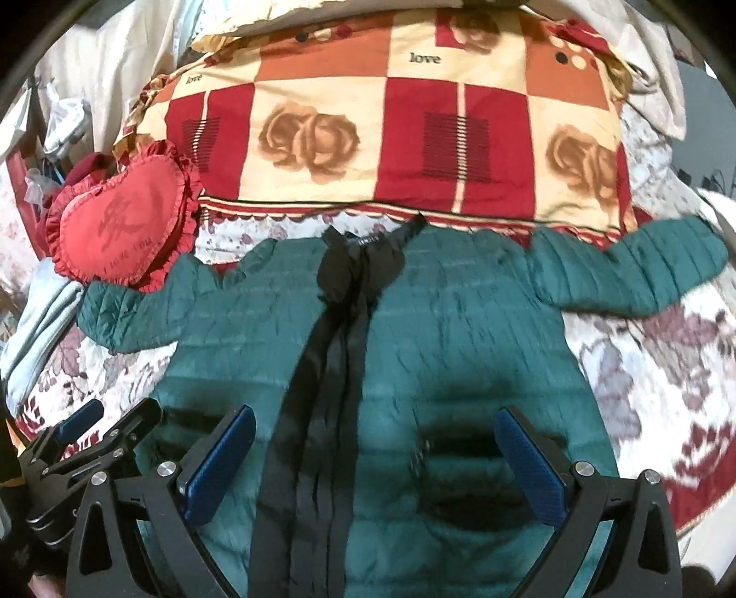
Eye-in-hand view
Point (517, 144) — depth (m)?
0.369 metres
Tell me the distance between the camera and point (517, 356). Measure in m.
0.210 metres
What is the range offset of point (340, 311) behind point (341, 359) (m)?
0.040 metres
Which has the larger distance to the camera, point (201, 496) or point (354, 187)?
point (354, 187)
Could you estimate how far point (169, 205) is from the camera (m)?
0.452 metres
Say how far point (169, 205) is from point (201, 496). Measure in m.
0.622 metres
